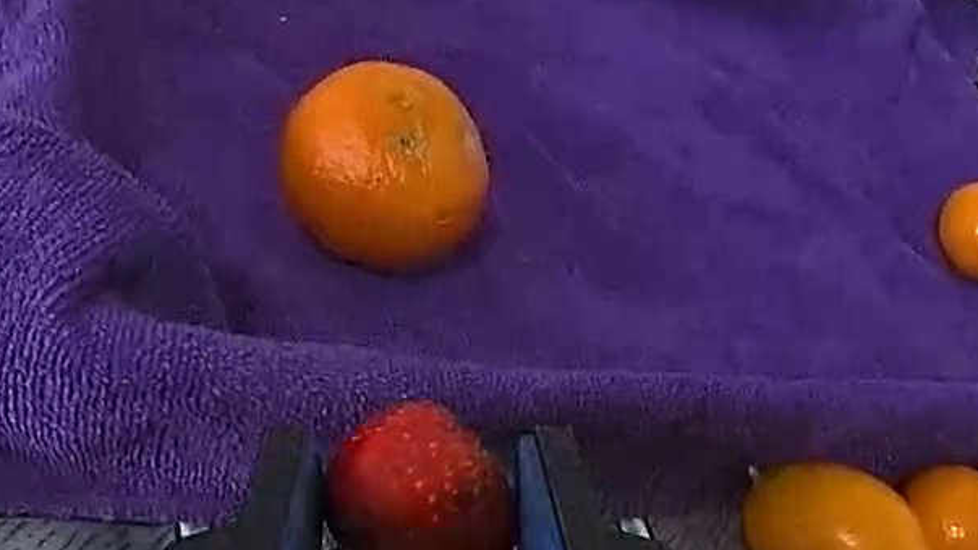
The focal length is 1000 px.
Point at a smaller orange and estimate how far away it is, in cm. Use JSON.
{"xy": [977, 227], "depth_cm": 29.4}
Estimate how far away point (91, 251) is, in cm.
12.9
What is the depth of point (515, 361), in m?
0.197
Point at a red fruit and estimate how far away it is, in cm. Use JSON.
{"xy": [418, 497], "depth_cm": 11.1}
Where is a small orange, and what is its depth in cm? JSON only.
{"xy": [382, 162], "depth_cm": 18.5}
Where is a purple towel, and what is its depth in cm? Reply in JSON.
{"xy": [724, 139], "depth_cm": 29.7}
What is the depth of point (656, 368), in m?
0.213
